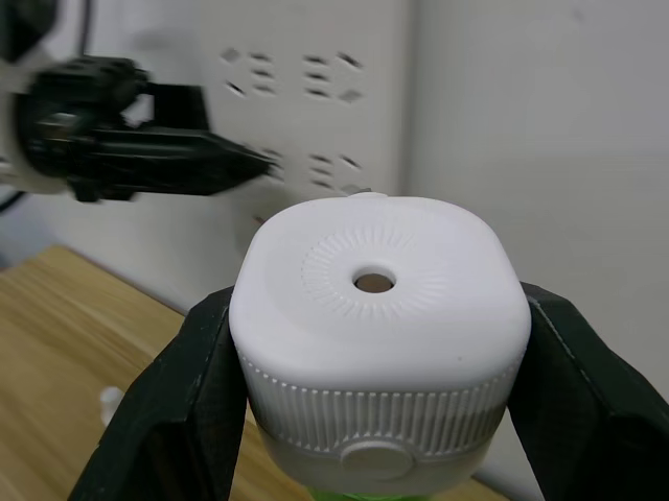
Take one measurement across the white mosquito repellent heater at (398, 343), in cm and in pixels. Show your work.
Physical size ≈ 4.9 cm
Edges: (235, 343), (525, 343)
Size in the image = 525 − 235 = 290 px
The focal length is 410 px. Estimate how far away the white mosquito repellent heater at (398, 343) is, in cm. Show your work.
Depth = focal length × physical size ÷ size in the image = 410 × 4.9 ÷ 290 = 6.9 cm
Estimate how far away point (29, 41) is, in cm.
16.1
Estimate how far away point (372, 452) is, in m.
0.07
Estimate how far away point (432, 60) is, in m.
0.17
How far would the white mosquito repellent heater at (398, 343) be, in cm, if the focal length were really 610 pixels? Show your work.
Depth = focal length × physical size ÷ size in the image = 610 × 4.9 ÷ 290 = 10.3 cm
